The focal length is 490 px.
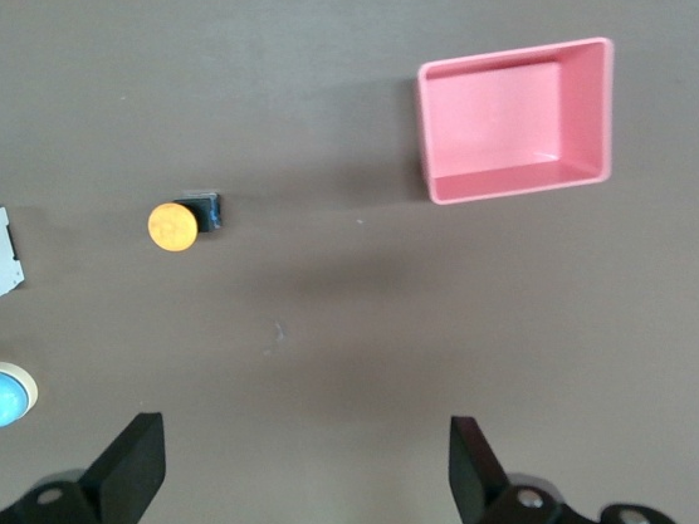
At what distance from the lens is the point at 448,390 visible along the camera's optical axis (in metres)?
0.529

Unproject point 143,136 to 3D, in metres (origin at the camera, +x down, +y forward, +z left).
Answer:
(-0.113, 0.430, 0.184)

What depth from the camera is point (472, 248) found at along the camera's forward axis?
478mm

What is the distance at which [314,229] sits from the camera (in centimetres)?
46.5

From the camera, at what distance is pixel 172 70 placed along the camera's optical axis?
1.356 feet

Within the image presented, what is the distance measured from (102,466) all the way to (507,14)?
0.438 m

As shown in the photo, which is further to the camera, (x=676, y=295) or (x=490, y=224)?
(x=676, y=295)

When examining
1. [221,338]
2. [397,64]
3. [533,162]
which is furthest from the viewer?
[221,338]

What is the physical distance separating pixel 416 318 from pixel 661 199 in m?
0.264

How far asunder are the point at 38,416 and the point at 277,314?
287 mm

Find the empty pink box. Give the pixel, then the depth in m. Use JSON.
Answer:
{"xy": [517, 120], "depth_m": 0.440}

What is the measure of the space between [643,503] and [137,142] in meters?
0.693

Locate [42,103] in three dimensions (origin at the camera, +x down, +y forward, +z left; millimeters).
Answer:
(-139, 417, 269)

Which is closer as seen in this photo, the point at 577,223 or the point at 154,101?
the point at 154,101

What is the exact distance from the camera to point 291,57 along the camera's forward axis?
1.359ft

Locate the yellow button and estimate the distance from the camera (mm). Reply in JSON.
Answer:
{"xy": [174, 225], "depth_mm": 377}

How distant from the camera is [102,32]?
15.77 inches

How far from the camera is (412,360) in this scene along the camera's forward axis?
1.689ft

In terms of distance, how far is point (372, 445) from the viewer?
0.548 m
